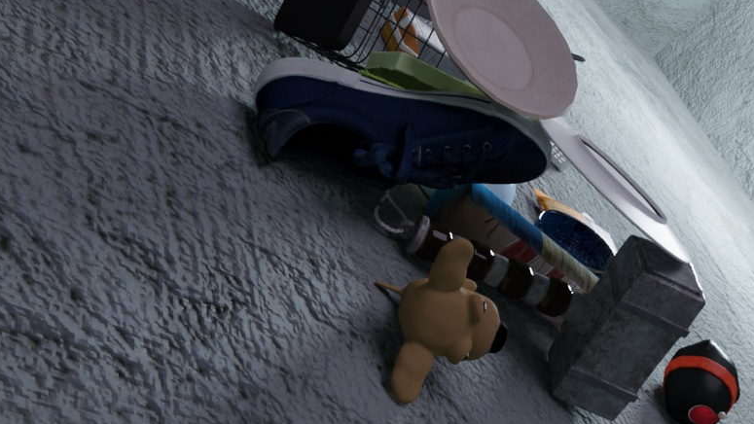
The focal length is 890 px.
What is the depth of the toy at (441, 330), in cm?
73.8
